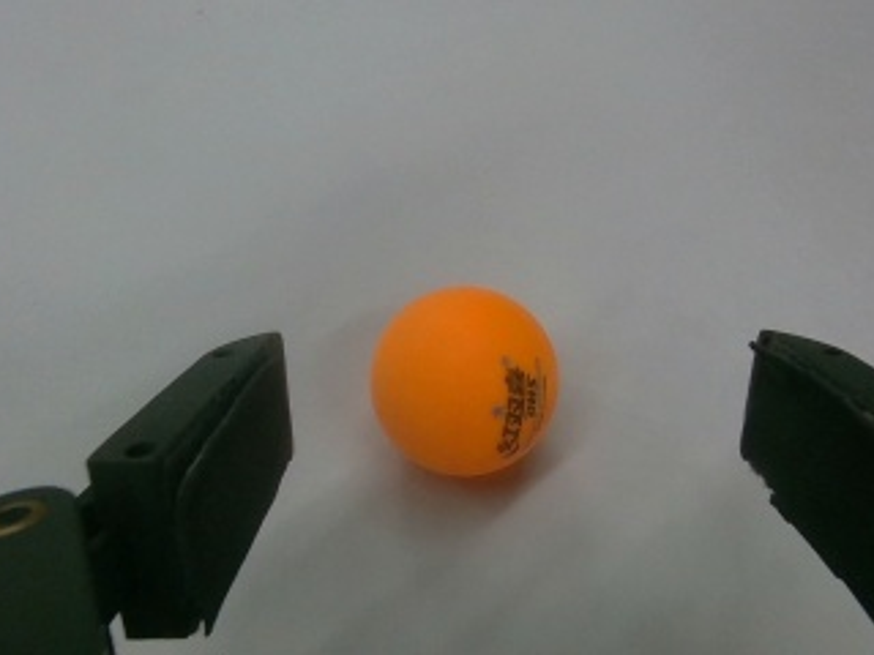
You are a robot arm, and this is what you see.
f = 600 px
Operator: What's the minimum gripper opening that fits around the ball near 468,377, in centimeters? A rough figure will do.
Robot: Approx. 4 cm
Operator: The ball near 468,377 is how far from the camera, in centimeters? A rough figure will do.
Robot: Approx. 11 cm
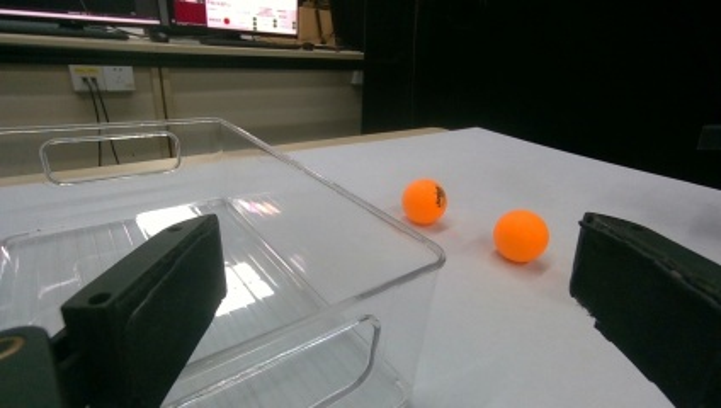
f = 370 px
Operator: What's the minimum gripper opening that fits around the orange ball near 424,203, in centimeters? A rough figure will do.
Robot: Approx. 4 cm
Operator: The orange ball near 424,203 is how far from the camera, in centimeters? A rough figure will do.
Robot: Approx. 31 cm
